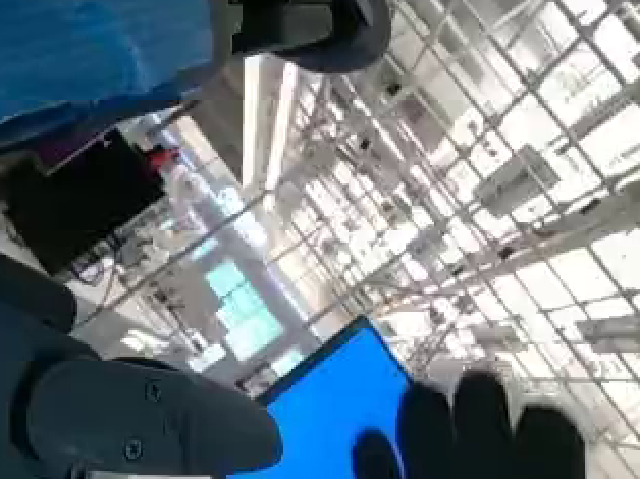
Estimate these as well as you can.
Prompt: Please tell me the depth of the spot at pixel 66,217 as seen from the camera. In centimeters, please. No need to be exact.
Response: 165 centimeters.

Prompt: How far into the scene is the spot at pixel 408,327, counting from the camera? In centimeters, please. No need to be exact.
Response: 614 centimeters.

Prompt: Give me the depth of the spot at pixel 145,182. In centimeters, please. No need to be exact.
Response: 170 centimeters.

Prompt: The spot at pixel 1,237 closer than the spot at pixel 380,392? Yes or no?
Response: No.

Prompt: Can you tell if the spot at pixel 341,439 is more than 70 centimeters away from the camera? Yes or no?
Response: Yes.

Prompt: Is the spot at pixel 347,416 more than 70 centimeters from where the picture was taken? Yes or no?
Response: Yes.

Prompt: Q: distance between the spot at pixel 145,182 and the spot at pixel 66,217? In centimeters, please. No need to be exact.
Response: 18 centimeters.

